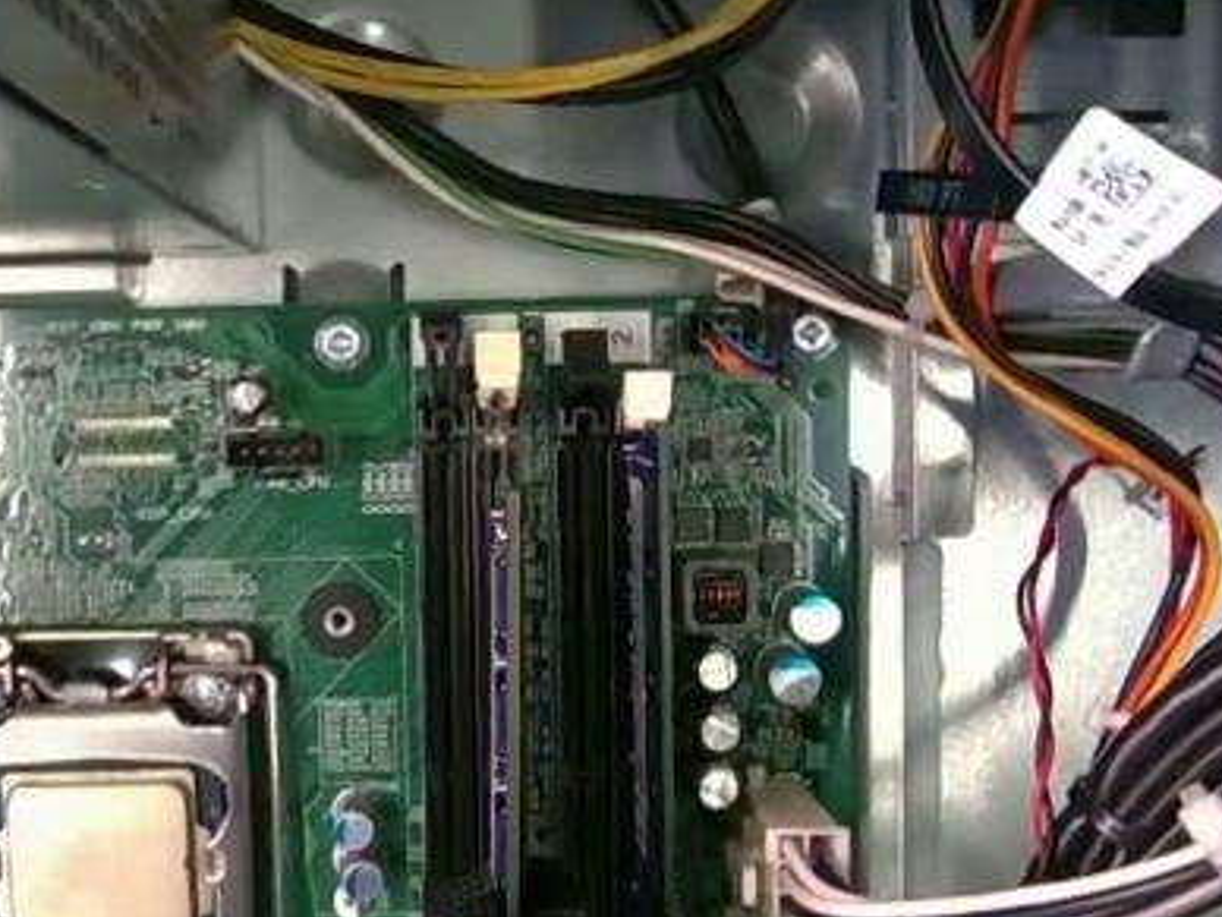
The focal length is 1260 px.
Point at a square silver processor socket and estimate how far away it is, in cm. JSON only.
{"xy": [99, 899], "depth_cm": 19.2}
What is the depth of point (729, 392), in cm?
19.3
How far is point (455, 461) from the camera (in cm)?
19.0
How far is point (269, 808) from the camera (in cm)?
19.4
